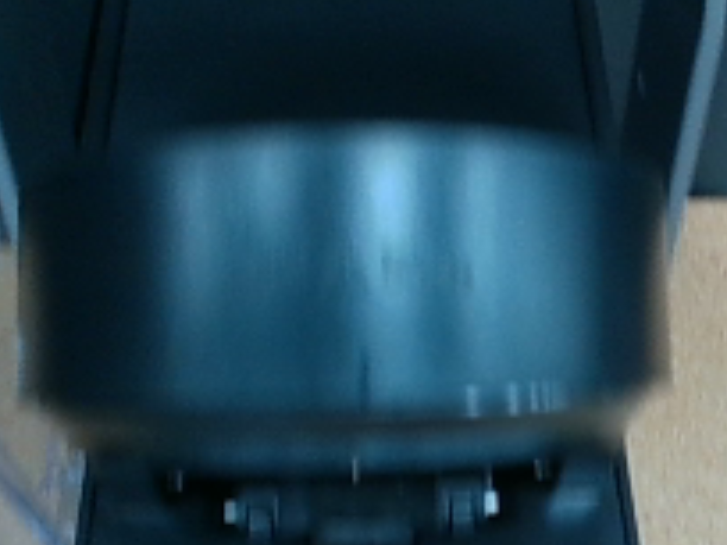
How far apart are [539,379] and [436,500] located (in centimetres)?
8.9

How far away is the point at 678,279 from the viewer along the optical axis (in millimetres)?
582

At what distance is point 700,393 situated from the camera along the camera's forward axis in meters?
0.545

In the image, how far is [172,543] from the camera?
233 millimetres

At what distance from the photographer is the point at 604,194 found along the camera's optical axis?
151 mm

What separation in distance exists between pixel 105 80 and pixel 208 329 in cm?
13.4

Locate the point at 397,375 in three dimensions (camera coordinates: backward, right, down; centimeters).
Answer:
(-13.7, 0.4, 1.3)

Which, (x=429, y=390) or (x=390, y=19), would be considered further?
(x=390, y=19)

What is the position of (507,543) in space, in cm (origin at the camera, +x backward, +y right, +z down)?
(-23.1, 3.1, 5.8)

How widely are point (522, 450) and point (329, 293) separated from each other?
0.036m

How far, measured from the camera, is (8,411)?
287 millimetres

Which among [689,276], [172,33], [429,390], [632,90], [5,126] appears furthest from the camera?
[689,276]

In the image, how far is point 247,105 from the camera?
254 mm

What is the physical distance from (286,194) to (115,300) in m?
0.028

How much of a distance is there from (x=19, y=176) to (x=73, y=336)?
0.048m

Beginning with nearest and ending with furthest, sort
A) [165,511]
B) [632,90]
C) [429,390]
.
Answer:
[429,390], [632,90], [165,511]

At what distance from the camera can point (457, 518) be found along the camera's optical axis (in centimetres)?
23.2

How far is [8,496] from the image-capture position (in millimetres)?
298

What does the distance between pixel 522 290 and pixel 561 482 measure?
0.344 feet

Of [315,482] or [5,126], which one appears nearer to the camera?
[5,126]

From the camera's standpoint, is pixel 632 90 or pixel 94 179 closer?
pixel 94 179

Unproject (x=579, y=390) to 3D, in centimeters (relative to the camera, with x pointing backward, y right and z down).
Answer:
(-14.4, 2.9, 1.6)

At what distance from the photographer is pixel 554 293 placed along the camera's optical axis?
144mm
